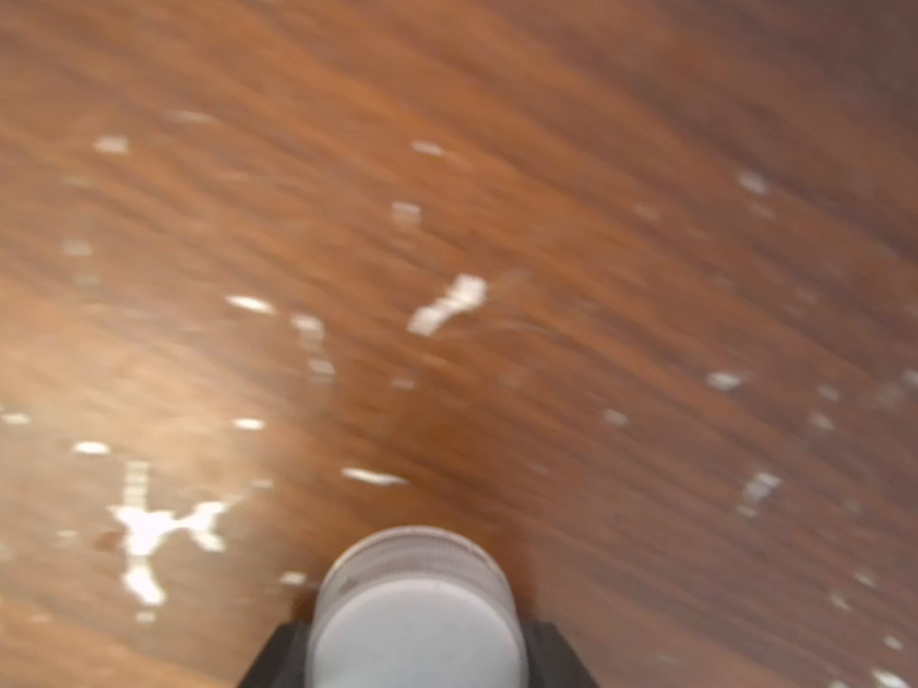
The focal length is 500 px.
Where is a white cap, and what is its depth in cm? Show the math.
Position in the image: (416, 640)
Opposite edges: (309, 656), (525, 656)
Size in the image = 525 - 309 = 216 px
Actual size: about 3.6 cm
Depth = focal length * actual size / size in the image = 500 * 3.6 / 216 = 8.3 cm
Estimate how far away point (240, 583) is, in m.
0.096
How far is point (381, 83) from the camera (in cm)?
8.0
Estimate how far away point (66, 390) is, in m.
0.088
